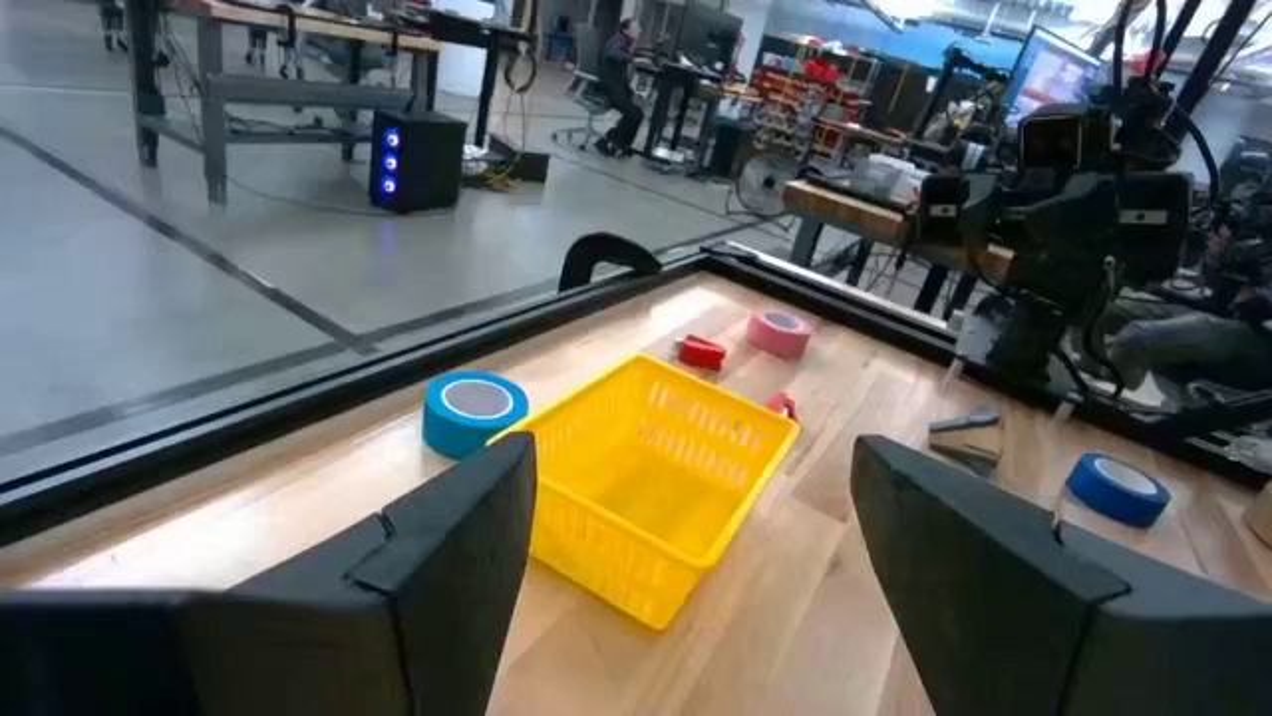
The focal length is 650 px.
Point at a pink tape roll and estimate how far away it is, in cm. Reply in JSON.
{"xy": [780, 335], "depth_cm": 63.5}
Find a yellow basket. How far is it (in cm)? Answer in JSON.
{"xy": [660, 448], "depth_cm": 40.7}
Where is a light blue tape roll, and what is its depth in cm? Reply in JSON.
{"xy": [1110, 486], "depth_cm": 50.4}
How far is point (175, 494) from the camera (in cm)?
28.3
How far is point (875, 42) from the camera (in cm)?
353.3
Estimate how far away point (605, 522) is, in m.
0.27
